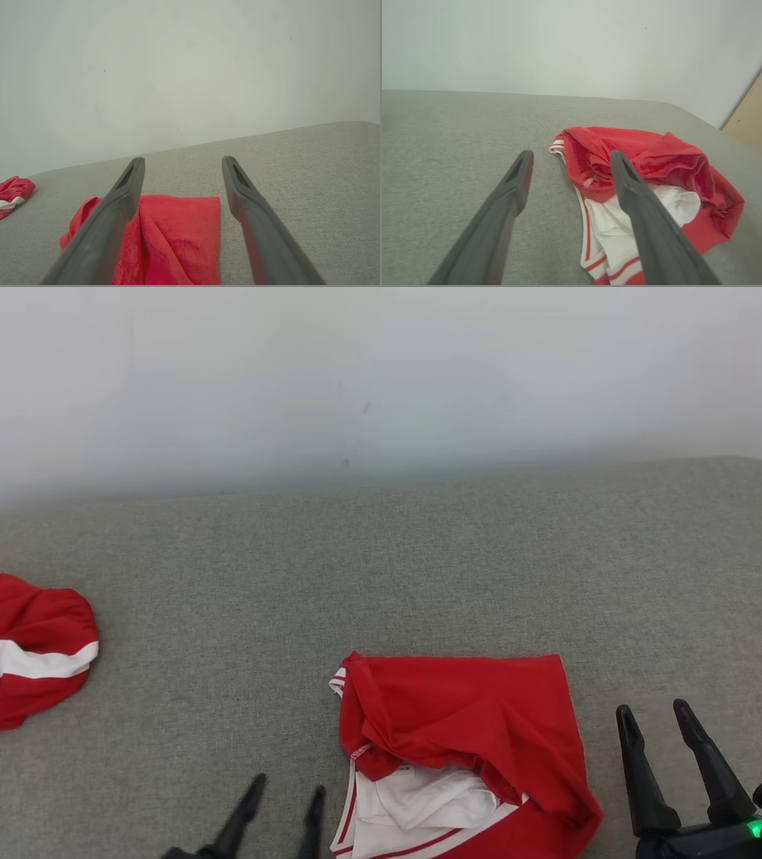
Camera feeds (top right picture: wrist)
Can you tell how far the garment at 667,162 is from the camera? From the lens, the garment at 667,162 is about 22.6 cm away.
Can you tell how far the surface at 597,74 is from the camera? From the lens, the surface at 597,74 is about 70.5 cm away.
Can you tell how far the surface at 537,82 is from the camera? From the lens, the surface at 537,82 is about 63.4 cm away.
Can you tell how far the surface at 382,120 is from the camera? From the lens, the surface at 382,120 is about 24.6 cm away.
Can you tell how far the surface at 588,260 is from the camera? From the lens, the surface at 588,260 is about 16.8 cm away.
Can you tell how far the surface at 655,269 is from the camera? From the lens, the surface at 655,269 is about 6.0 cm away.
